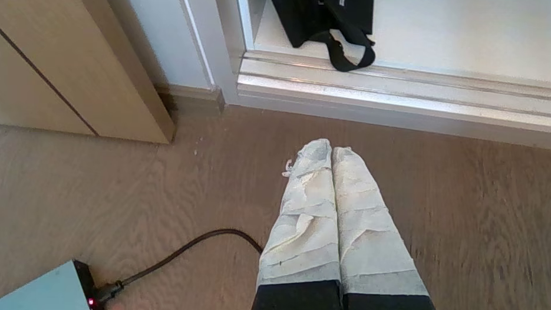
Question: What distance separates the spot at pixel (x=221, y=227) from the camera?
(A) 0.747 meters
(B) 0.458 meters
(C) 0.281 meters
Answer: (A) 0.747 meters

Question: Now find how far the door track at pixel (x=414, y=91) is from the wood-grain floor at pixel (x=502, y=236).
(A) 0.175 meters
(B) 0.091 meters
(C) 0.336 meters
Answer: (C) 0.336 meters

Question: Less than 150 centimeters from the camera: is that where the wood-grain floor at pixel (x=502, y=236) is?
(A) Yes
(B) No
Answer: (A) Yes

